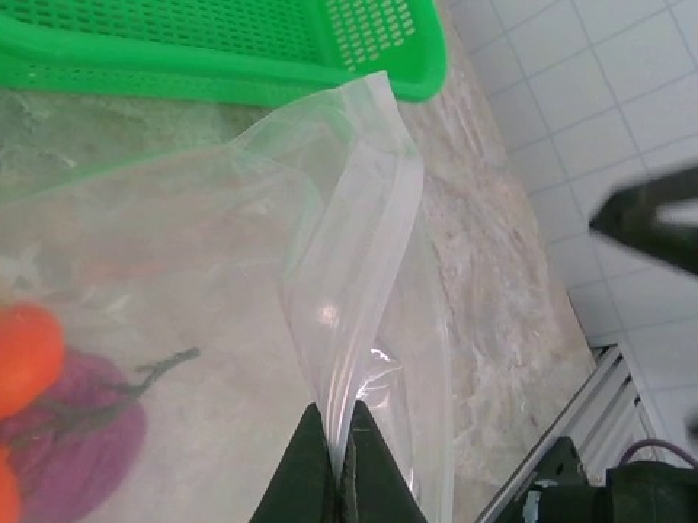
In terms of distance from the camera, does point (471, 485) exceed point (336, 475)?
Yes.
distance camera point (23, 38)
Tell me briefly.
21.5 centimetres from the camera.
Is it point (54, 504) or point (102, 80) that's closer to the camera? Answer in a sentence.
That would be point (54, 504).
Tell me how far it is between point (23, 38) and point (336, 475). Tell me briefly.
About 22.2 centimetres, straight-line.
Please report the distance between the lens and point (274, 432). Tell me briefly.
Maybe 34.7 centimetres.
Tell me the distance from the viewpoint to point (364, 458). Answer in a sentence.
It's roughly 7.4 centimetres from the lens.
